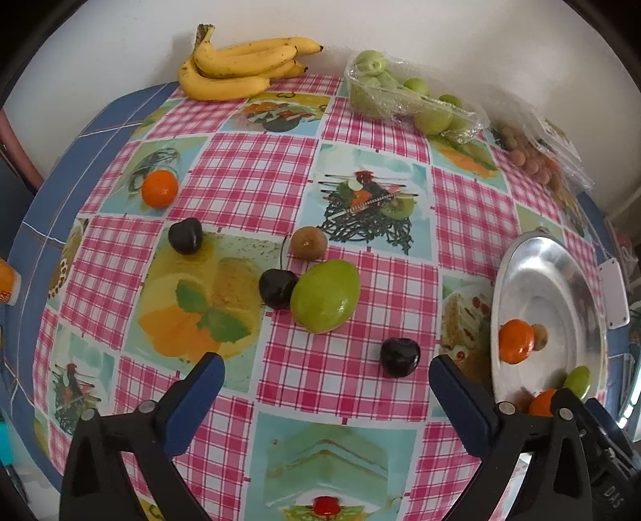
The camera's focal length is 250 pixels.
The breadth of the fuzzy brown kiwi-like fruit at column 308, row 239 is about 26 millimeters.
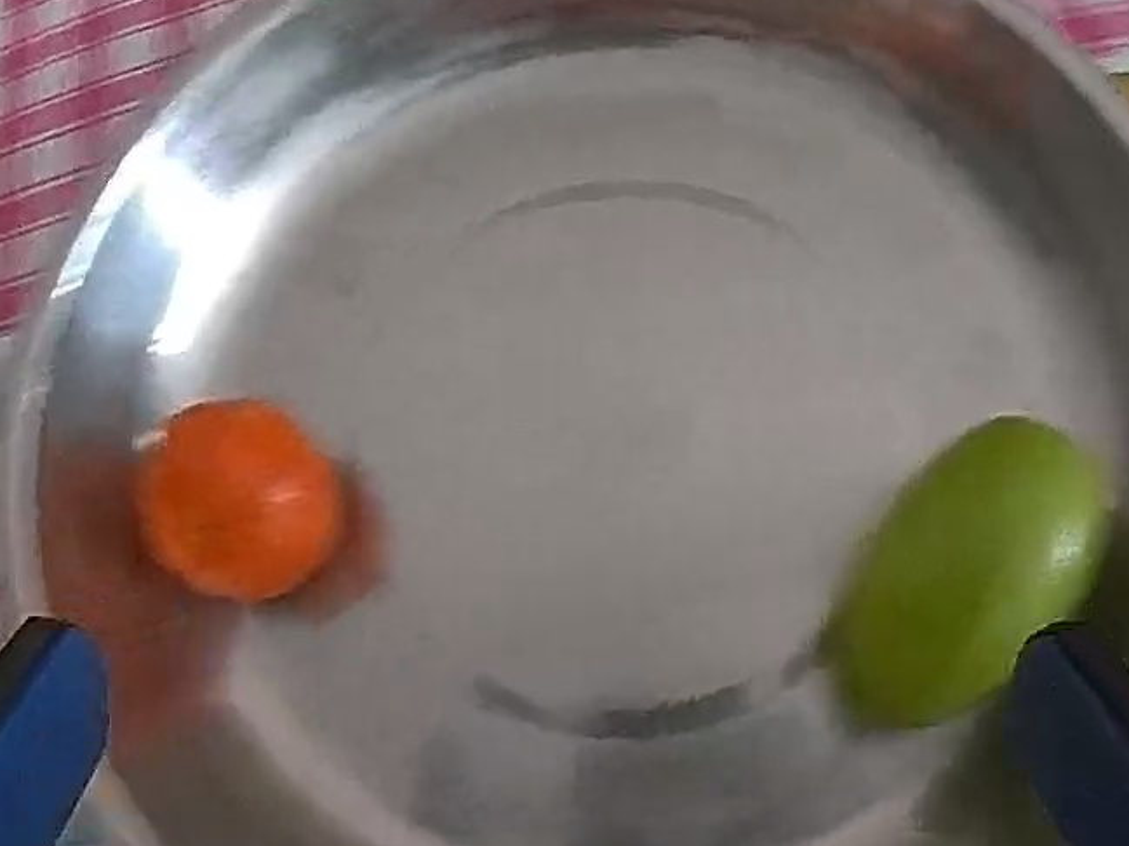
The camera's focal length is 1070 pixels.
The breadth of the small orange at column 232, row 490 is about 39 millimeters.
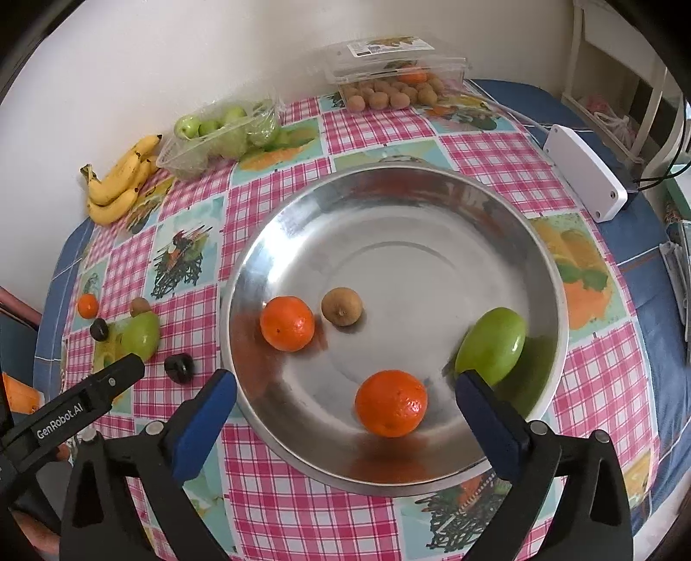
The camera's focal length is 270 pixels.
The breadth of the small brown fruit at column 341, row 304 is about 27 millimeters.
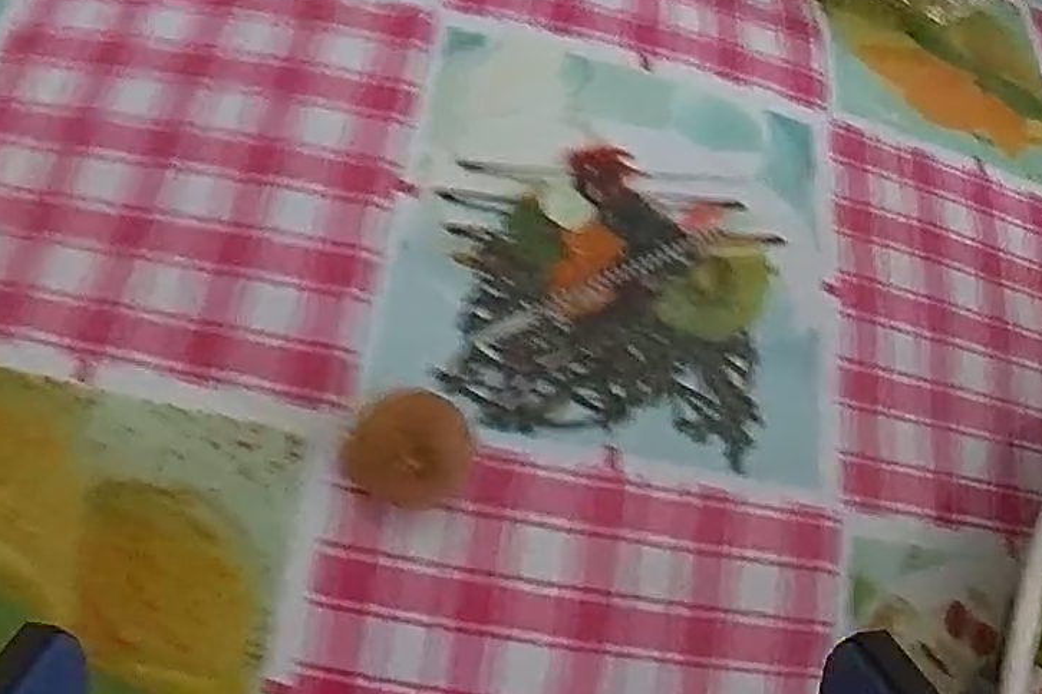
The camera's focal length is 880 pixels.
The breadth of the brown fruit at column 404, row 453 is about 25 millimeters.
